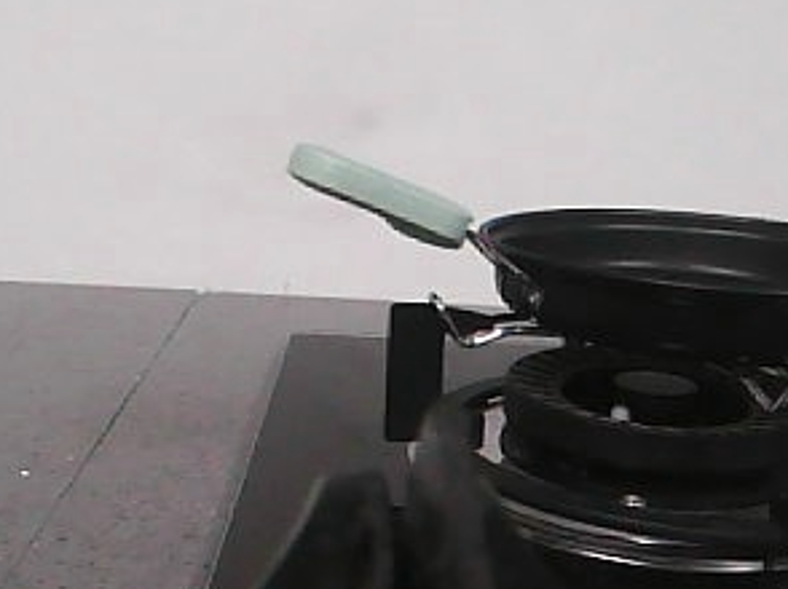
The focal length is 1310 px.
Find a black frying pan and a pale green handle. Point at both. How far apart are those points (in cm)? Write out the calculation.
Black frying pan: at (561, 274), depth ~ 41.8 cm
Pale green handle: at (419, 210), depth ~ 42.6 cm
Gap in the image plane ~ 5.0 cm
Depth gap = 42.6 - 41.8 = 0.8 cm
Straight-line distance = sqrt(gap in the image plane**2 + depth gap**2) = sqrt(5.0**2 + 0.8**2) = 5.1 cm
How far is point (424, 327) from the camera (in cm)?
45.7
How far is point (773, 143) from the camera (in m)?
0.742
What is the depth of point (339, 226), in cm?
75.4
